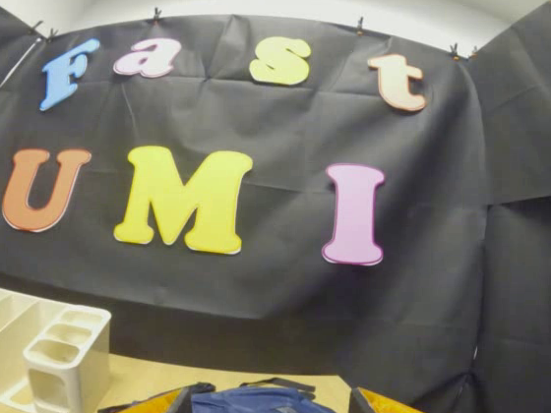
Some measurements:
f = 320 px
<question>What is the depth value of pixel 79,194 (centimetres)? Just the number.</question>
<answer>81.2</answer>
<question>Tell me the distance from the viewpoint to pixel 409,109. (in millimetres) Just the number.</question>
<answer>951</answer>
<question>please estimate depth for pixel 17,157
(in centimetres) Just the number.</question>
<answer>84.6</answer>
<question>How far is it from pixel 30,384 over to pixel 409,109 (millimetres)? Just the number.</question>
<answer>1221</answer>
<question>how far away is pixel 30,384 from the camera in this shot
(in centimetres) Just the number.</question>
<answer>31.1</answer>
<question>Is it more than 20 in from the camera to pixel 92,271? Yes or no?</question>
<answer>yes</answer>
